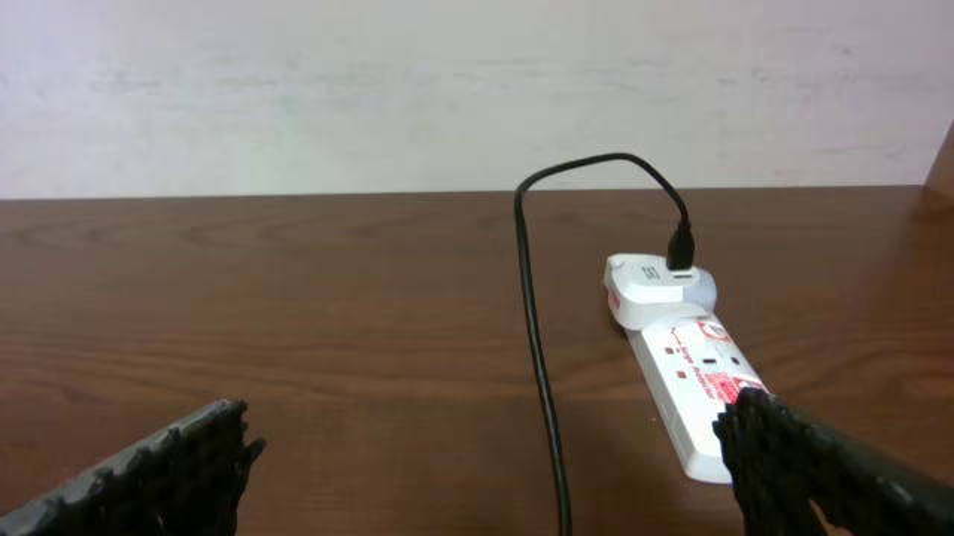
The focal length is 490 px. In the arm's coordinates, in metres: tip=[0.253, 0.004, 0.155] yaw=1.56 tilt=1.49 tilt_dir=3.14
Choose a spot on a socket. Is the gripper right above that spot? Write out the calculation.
Socket: pixel (701, 378)
Going straight down, the gripper lands: below the picture
Offset right in the picture ~ 0.134 m
Offset up in the picture ~ 0.159 m
Picture right, in the arm's axes = (cos(yaw), sin(yaw)) = (cos(1.56), sin(1.56)) = (0.011, 1.000)
Picture up, in the arm's axes = (-sin(yaw), cos(yaw)) = (-1.000, 0.011)
Move = offset right * picture right + offset up * picture up = 0.134 * (0.011, 1.000) + 0.159 * (-1.000, 0.011) = (-0.158, 0.136) m
Target = tip + move = (0.253, 0.004) + (-0.158, 0.136) = (0.095, 0.140) m
Distance to move = sqrt((-0.158)**2 + 0.136**2) = 0.208 m
Lined up (within 0.02 m)? 0.208 >= 0.02, so no
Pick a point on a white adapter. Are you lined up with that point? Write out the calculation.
White adapter: pixel (656, 283)
Going straight down, the gripper lands: below the picture
Offset right in the picture ~ 0.120 m
Offset up in the picture ~ 0.217 m
Picture right, in the arm's axes = (cos(yaw), sin(yaw)) = (cos(1.56), sin(1.56)) = (0.011, 1.000)
Picture up, in the arm's axes = (-sin(yaw), cos(yaw)) = (-1.000, 0.011)
Move = offset right * picture right + offset up * picture up = 0.120 * (0.011, 1.000) + 0.217 * (-1.000, 0.011) = (-0.216, 0.122) m
Target = tip + move = (0.253, 0.004) + (-0.216, 0.122) = (0.037, 0.126) m
Distance to move = sqrt((-0.216)**2 + 0.122**2) = 0.248 m
Lined up (within 0.02 m)? 0.248 >= 0.02, so no
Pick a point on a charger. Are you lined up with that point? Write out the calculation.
Charger: pixel (540, 389)
Going straight down, the gripper lands: below the picture
Offset right in the picture ~ 0.037 m
Offset up in the picture ~ 0.169 m
Picture right, in the arm's axes = (cos(yaw), sin(yaw)) = (cos(1.56), sin(1.56)) = (0.011, 1.000)
Picture up, in the arm's axes = (-sin(yaw), cos(yaw)) = (-1.000, 0.011)
Move = offset right * picture right + offset up * picture up = 0.037 * (0.011, 1.000) + 0.169 * (-1.000, 0.011) = (-0.169, 0.039) m
Target = tip + move = (0.253, 0.004) + (-0.169, 0.039) = (0.084, 0.043) m
Distance to move = sqrt((-0.169)**2 + 0.039**2) = 0.173 m
Lined up (within 0.02 m)? 0.173 >= 0.02, so no
